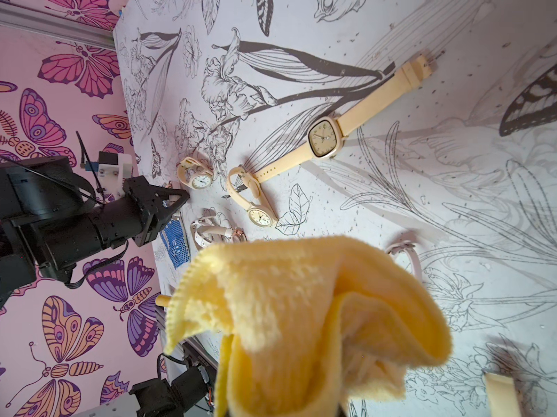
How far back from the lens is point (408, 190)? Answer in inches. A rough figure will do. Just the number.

7

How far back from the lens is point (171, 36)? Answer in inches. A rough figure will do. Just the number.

15

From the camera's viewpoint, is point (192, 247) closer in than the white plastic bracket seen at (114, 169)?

no

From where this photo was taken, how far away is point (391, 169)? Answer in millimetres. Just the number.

185

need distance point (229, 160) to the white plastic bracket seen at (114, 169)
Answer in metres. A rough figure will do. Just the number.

0.20

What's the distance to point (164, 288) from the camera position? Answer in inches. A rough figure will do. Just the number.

26

